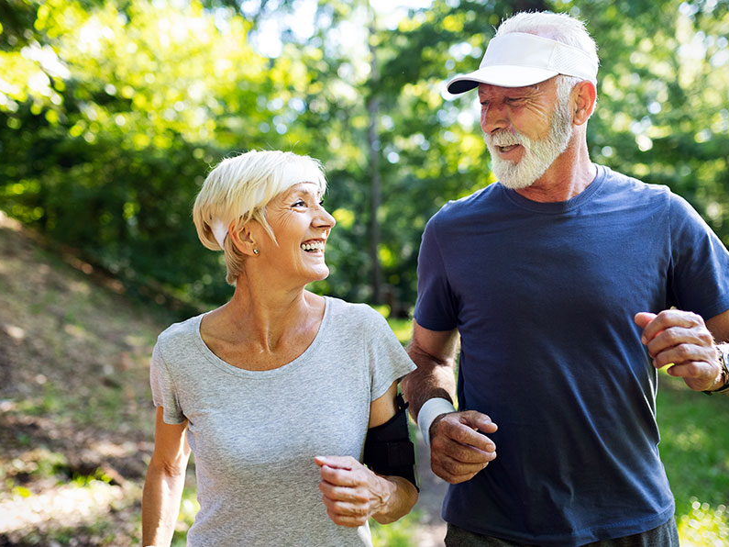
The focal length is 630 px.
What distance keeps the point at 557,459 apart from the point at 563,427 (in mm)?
106

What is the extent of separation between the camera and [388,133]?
15802mm

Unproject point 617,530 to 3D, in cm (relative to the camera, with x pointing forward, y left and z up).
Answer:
(199, -81, -82)

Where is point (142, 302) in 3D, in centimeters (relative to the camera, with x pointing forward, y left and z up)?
(1119, 391, -51)

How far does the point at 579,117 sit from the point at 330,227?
99cm

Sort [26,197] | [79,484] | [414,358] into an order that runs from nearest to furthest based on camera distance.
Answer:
[414,358], [79,484], [26,197]

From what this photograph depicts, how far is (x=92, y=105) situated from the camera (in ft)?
24.2

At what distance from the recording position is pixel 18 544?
13.0 ft

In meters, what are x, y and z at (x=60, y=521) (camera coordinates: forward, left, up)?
(4.32, 2.06, -1.68)

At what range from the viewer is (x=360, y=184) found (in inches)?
792

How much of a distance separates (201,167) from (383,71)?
339 centimetres

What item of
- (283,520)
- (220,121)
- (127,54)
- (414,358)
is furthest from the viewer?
(220,121)

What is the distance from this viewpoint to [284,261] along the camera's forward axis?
207 centimetres

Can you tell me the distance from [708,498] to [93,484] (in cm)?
576

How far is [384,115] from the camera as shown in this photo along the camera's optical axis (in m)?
19.6

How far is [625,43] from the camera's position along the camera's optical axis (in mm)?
10740

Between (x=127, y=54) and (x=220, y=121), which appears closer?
(x=127, y=54)

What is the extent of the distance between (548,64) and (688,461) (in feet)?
23.6

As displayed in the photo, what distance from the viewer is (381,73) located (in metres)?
10.4

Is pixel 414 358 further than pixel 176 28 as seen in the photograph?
No

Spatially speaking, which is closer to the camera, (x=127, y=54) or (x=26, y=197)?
(x=127, y=54)

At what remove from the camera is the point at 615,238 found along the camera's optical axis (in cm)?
208

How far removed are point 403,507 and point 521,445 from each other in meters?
0.44
